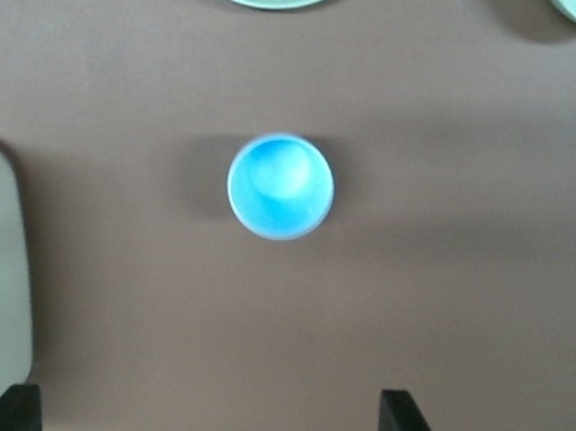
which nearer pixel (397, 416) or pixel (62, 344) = pixel (397, 416)
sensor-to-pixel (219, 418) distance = 0.56 metres
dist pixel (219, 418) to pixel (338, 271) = 0.19 metres
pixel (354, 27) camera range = 0.48 metres
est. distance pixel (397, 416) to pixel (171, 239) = 0.40 metres
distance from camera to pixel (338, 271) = 0.53 metres
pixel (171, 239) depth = 0.52 metres
